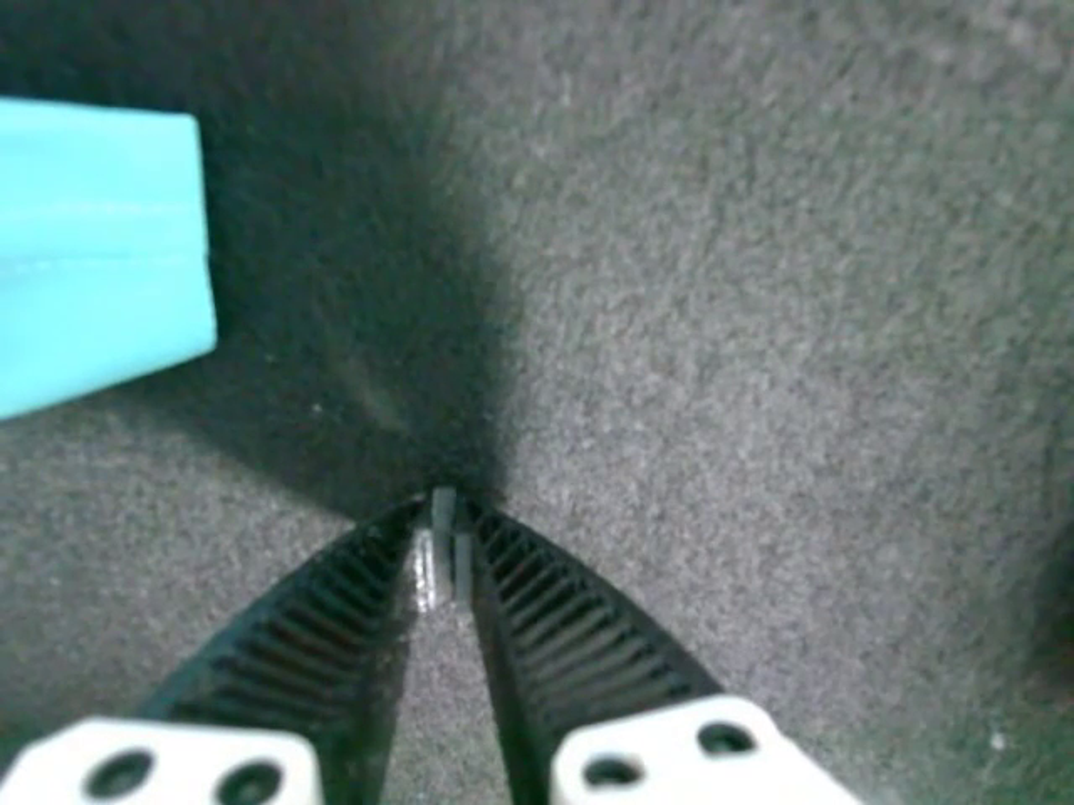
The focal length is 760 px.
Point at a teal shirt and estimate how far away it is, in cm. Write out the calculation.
Pixel: (93, 252)
Edge pixels: (108, 108), (108, 384)
Size in pixels = 384 - 108 = 276 px
Real size ~ 4.2 cm
Depth = focal length * real size / size in pixels = 760 * 4.2 / 276 = 11.6 cm
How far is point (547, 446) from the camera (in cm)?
13.9
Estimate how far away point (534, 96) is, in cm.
12.0
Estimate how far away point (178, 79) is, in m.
0.12
